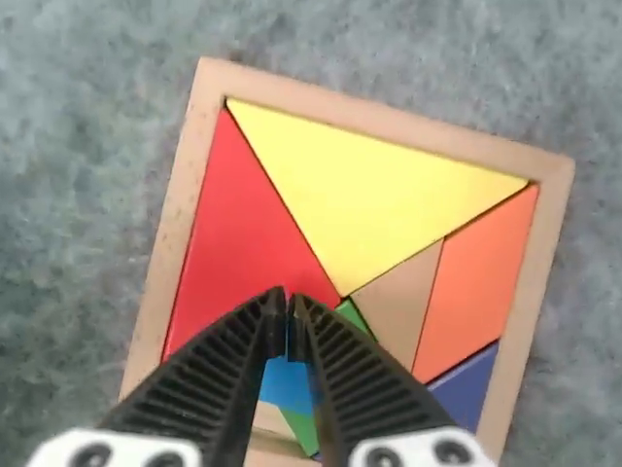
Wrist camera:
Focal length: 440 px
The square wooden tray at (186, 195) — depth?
13.8 centimeters
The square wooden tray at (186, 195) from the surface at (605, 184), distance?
14.0 centimeters
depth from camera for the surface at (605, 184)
15.1 centimeters
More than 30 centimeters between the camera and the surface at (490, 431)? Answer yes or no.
no
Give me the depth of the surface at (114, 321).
14.6 centimeters
